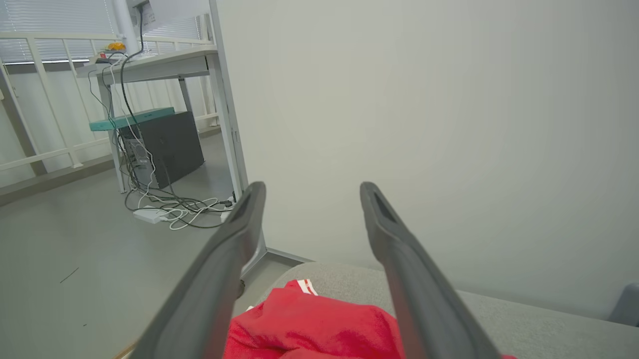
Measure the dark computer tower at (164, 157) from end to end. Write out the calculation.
Actual size ~ 44.8 cm
Opposite edges: (154, 119), (172, 183)
Size in pixels = sqrt((172 - 154)**2 + (183 - 119)**2) = 66 px
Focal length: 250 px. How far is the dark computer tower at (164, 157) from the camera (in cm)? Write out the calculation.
Depth = focal length * actual size / size in pixels = 250 * 44.8 / 66 = 169.7 cm
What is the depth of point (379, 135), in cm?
57.4
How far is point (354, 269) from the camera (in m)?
0.411
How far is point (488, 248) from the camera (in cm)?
55.1
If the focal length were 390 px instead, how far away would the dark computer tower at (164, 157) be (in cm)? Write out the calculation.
Depth = focal length * actual size / size in pixels = 390 * 44.8 / 66 = 264.7 cm
